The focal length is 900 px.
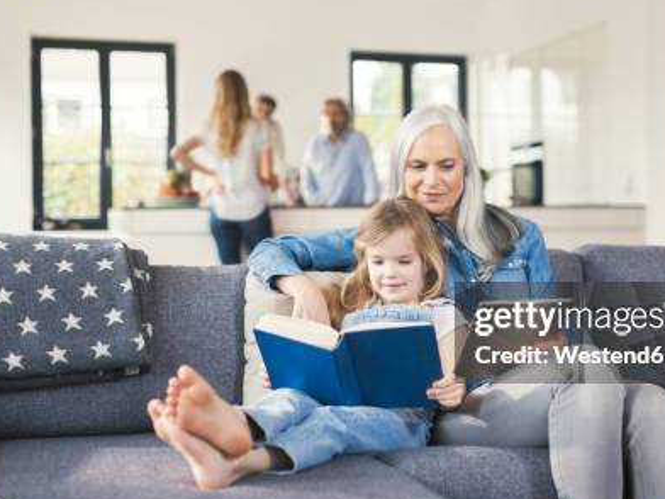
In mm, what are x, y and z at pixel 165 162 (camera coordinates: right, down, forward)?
(-1351, -709, 7335)

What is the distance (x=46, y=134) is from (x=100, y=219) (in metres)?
0.78

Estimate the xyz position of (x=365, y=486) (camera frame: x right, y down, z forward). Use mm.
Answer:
(57, 402, 1548)

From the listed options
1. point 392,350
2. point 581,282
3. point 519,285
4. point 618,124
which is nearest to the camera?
point 392,350

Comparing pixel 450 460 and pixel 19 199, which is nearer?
pixel 450 460

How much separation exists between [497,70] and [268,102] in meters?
2.91

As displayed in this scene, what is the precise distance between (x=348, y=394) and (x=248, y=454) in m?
0.30

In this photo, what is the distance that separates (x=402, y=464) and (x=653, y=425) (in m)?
0.48

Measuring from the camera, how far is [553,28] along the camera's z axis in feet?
22.1

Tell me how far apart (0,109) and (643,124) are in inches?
185

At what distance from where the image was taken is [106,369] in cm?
203

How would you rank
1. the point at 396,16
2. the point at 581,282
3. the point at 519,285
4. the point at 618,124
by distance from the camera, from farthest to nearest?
1. the point at 396,16
2. the point at 618,124
3. the point at 581,282
4. the point at 519,285

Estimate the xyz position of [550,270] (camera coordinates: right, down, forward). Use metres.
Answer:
(0.52, 0.05, 2.15)

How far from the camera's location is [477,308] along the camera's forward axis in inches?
80.2

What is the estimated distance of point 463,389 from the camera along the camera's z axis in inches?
71.1

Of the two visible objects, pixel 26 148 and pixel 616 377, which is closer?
pixel 616 377

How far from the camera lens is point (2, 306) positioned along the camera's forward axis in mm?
1989

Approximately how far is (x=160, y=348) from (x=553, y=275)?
996 millimetres

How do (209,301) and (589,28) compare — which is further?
(589,28)

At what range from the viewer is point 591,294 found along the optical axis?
248 cm

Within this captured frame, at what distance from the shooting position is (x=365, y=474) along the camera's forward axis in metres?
1.63

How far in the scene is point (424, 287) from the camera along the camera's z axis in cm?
201

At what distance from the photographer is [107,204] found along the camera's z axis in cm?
725
